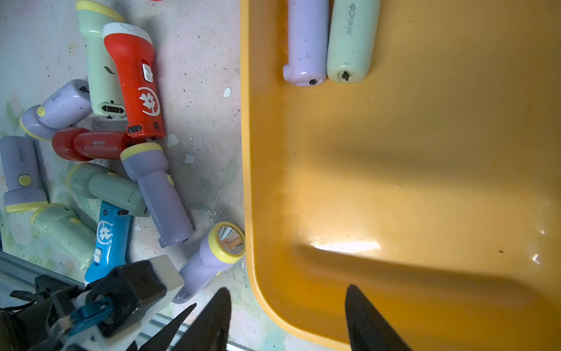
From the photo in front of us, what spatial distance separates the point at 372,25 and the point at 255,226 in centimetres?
17.5

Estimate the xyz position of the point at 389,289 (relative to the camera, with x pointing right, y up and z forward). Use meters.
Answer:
(0.100, -0.094, 0.185)

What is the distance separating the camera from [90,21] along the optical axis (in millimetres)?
237

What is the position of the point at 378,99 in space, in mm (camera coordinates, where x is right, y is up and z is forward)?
(90, 72, 186)

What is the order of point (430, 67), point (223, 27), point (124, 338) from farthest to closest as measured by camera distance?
point (223, 27), point (430, 67), point (124, 338)

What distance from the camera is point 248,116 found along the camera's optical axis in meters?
0.15

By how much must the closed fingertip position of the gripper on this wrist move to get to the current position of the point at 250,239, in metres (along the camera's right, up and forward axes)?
(-0.026, 0.008, 0.061)

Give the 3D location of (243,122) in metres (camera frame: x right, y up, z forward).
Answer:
(-0.031, 0.042, 0.153)

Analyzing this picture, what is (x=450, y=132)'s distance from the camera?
0.561ft

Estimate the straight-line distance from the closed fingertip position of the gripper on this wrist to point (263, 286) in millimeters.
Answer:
70

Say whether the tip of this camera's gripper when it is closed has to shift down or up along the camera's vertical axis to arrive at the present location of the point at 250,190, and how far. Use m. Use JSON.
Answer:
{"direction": "up", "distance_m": 0.044}

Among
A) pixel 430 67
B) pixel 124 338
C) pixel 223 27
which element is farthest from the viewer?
pixel 223 27

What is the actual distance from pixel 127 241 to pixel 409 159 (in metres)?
0.40

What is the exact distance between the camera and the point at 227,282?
26.2cm

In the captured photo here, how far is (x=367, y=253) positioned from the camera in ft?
0.66

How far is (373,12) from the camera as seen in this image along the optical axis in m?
0.15

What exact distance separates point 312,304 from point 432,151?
0.535ft

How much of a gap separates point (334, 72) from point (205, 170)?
18.6 cm

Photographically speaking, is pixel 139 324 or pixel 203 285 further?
pixel 203 285

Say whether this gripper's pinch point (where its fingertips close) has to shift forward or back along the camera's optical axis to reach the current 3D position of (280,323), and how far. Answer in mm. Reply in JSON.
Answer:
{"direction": "forward", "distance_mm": 52}

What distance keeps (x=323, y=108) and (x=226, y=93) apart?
4.79 inches

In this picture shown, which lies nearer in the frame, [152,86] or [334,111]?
[334,111]

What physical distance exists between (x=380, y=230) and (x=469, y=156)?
0.09 metres

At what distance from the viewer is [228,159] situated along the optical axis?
0.25 meters

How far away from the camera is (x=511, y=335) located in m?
0.14

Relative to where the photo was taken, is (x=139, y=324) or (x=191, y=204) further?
(x=191, y=204)

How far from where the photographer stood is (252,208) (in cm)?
15.5
